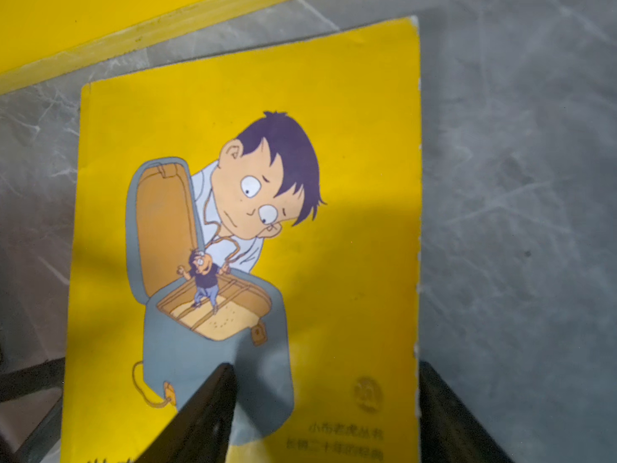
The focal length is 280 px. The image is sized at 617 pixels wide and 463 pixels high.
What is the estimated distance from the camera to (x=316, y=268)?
0.091m

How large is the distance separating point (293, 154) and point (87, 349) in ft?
0.368

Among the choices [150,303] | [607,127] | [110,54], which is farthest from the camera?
[110,54]

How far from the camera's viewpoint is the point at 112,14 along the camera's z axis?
5.01 inches

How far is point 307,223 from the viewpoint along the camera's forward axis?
0.092 m

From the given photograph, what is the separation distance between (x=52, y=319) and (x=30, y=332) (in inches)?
0.68

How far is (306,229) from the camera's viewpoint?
9.2 centimetres

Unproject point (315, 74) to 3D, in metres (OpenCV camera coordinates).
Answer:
(0.002, -0.049, 0.092)

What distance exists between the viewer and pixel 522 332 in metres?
0.088

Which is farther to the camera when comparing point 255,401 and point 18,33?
point 18,33

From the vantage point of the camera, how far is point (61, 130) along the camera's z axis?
0.154m

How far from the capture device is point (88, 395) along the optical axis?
0.120 metres

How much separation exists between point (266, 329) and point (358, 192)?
0.169 ft

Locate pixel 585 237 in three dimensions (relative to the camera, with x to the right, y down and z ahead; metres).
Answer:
(0.085, 0.002, 0.083)

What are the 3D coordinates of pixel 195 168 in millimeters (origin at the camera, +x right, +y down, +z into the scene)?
(-42, -22, 106)

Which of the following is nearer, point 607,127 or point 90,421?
point 607,127

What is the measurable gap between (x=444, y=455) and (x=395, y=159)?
0.076 metres

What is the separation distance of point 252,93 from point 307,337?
80 mm

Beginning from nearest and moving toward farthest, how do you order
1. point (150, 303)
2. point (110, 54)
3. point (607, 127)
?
point (607, 127)
point (150, 303)
point (110, 54)

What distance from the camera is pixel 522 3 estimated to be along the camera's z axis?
0.289ft

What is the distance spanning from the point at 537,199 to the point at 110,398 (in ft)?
0.551

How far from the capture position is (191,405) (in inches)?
3.08

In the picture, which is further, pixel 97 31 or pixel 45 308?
pixel 45 308
